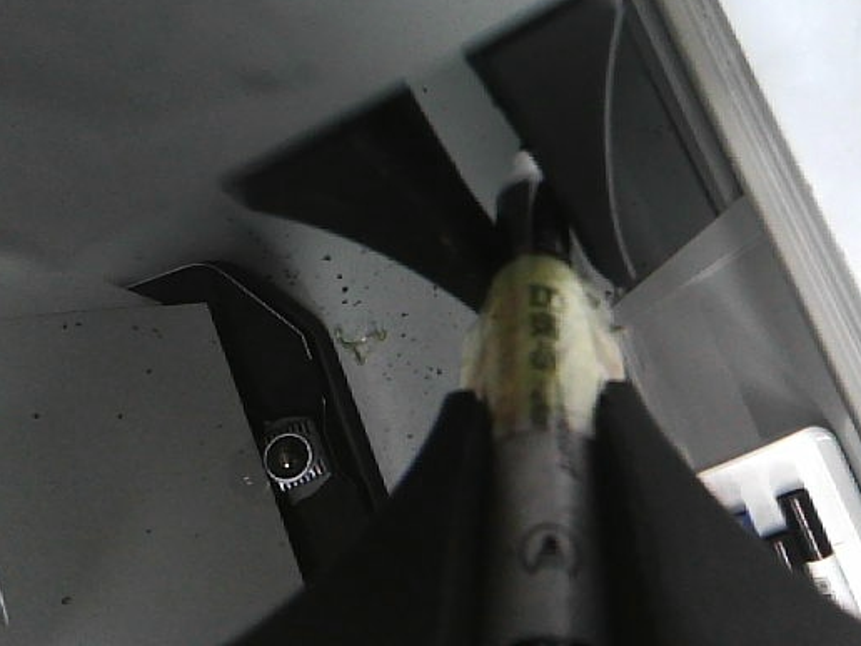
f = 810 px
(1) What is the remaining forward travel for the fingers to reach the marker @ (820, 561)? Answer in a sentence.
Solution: I'd say 20.6 cm.
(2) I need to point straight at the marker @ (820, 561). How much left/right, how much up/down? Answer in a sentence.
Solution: Adjust 13.6 cm right and 21.1 cm down.
